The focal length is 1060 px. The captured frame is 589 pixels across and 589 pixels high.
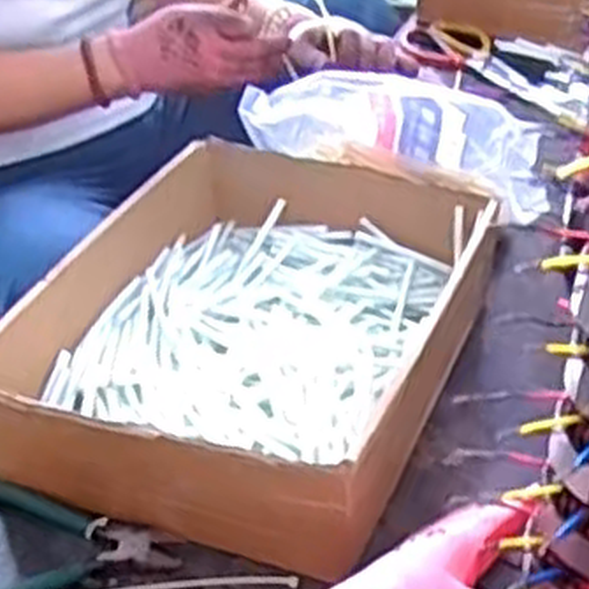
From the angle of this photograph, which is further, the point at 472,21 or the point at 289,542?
the point at 472,21

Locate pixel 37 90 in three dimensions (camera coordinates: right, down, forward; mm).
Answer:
(-243, -192, 1050)

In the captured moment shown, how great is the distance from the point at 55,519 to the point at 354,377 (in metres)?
0.200

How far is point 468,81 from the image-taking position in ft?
3.646

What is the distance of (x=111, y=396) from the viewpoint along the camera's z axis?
66.4cm

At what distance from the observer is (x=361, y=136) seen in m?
0.893

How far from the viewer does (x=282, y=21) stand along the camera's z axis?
1114mm

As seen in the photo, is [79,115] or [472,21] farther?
[472,21]

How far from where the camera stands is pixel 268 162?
81.0 centimetres

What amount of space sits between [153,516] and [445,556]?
0.191 meters

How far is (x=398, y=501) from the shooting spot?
641 millimetres

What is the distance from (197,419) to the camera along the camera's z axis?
64.1 centimetres

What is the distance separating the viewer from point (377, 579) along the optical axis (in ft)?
1.584

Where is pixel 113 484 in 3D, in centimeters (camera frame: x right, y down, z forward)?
(-10.2, 10.8, 60.2)

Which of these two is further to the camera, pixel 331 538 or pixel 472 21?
pixel 472 21

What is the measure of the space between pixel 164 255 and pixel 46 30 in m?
0.390

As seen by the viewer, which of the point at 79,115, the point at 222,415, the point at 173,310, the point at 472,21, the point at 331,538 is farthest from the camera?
the point at 472,21

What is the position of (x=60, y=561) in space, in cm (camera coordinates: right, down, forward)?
(-13.1, 15.0, 59.4)

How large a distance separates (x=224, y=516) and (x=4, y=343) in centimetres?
16.6

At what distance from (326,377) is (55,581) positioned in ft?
0.670

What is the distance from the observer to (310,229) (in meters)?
0.814

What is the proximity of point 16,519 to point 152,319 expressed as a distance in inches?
6.65

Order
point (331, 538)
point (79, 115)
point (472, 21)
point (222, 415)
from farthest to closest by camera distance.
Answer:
point (472, 21)
point (79, 115)
point (222, 415)
point (331, 538)
